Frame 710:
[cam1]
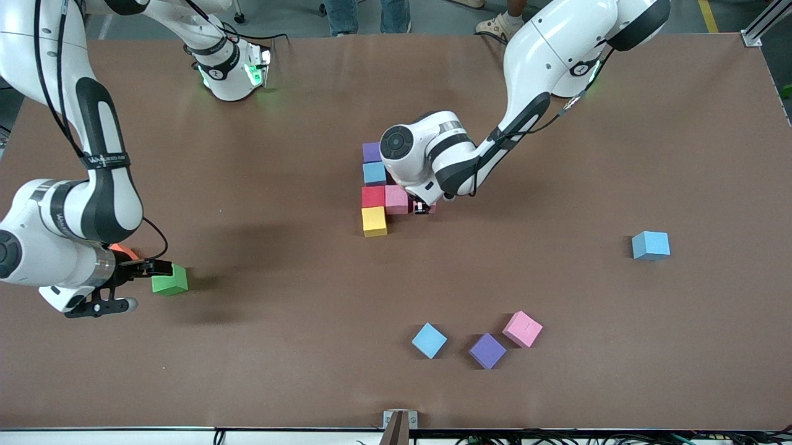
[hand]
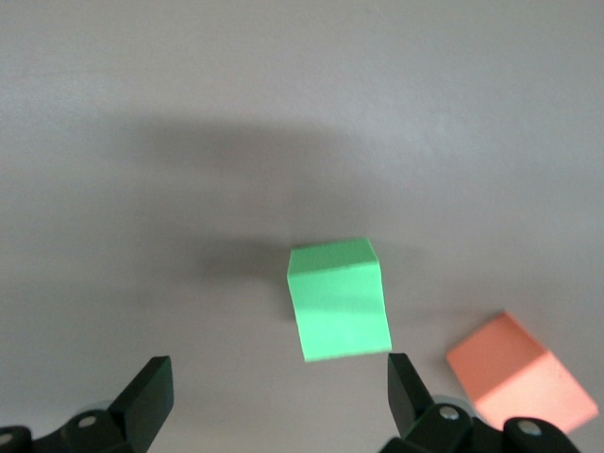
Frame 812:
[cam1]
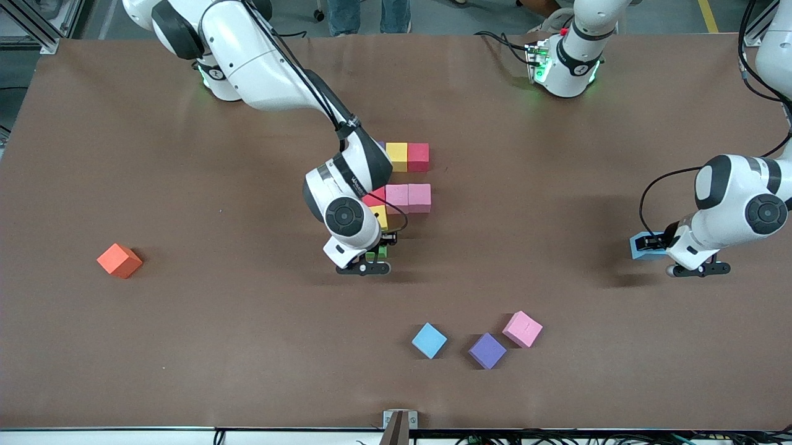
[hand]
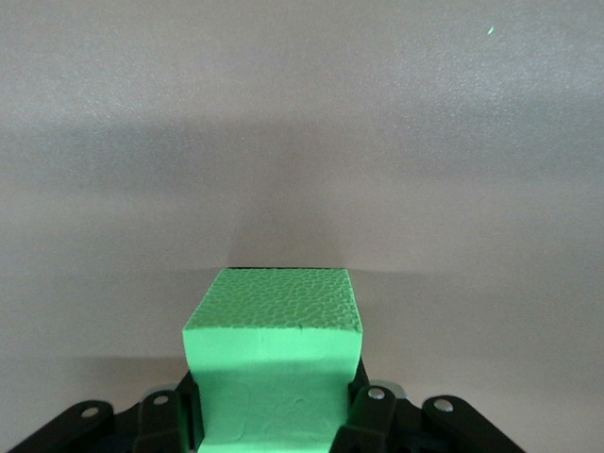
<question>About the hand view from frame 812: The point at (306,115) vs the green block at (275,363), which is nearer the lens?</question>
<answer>Looks like the green block at (275,363).</answer>
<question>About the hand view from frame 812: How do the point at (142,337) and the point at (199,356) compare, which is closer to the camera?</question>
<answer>The point at (199,356).</answer>
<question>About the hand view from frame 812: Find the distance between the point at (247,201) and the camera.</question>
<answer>Depth: 16.7 centimeters.</answer>
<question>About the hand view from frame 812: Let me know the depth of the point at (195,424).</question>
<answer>Roughly 12.1 centimeters from the viewpoint.</answer>
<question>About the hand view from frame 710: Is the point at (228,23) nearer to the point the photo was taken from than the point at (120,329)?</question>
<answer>yes</answer>
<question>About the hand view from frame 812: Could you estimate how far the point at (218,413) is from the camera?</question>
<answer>It's about 12.4 centimeters away.</answer>
